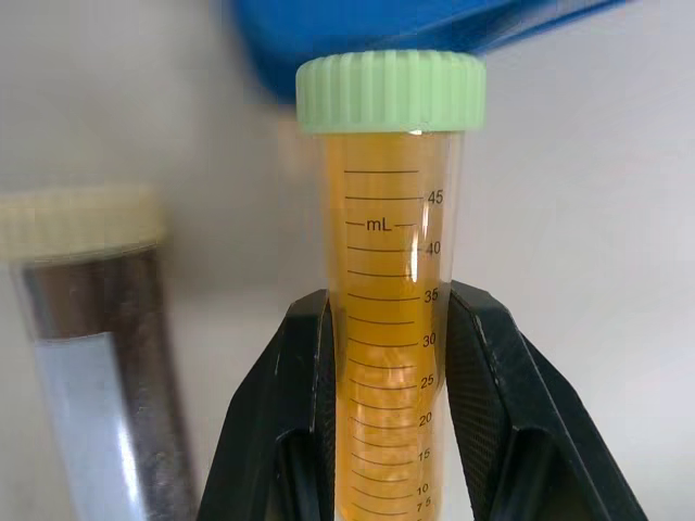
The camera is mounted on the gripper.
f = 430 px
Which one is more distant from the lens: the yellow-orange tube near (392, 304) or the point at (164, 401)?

The point at (164, 401).

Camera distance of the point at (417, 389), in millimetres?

89 millimetres.

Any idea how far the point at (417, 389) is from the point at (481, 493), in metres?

0.025 metres.

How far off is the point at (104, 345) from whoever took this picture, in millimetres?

100 millimetres.

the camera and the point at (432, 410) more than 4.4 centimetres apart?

Yes.

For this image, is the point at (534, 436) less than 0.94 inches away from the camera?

No.

